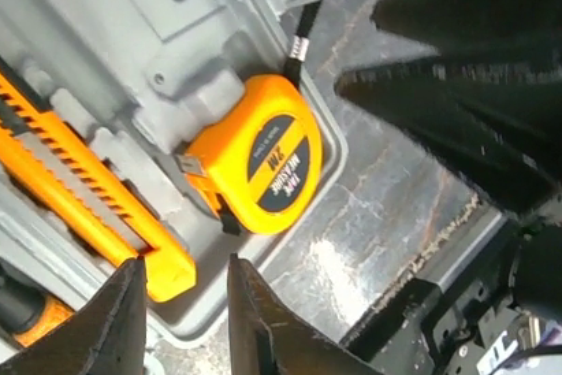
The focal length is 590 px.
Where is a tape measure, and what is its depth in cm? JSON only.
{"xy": [250, 160], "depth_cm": 23.4}
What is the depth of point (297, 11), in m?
0.27
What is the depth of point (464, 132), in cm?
20.7
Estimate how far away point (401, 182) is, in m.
0.34
